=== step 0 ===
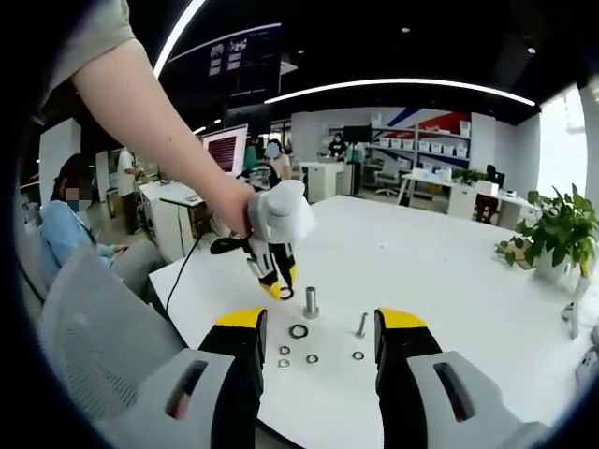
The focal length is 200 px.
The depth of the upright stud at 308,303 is 0.3 m.
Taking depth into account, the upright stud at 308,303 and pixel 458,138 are 5.7 m apart.
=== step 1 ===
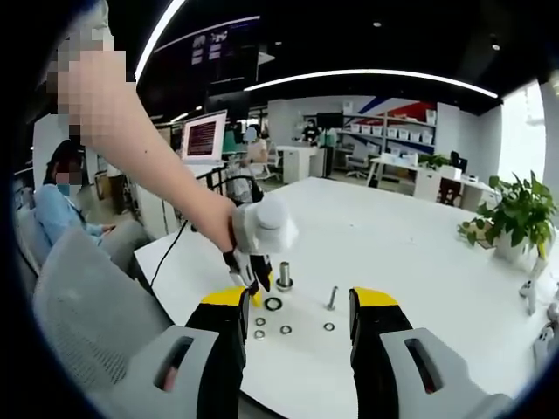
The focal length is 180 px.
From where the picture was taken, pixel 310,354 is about 0.2 m away.
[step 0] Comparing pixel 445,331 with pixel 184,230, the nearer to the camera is pixel 445,331.
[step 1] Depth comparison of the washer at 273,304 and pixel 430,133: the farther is pixel 430,133.
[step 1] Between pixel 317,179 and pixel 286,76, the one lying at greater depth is pixel 286,76.
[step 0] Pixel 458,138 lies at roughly 3.9 m from the camera.
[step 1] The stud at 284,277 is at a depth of 0.3 m.
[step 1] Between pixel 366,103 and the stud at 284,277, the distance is 6.1 m.
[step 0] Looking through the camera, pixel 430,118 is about 4.3 m away.
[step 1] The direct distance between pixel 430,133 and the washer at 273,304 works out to 5.8 m.
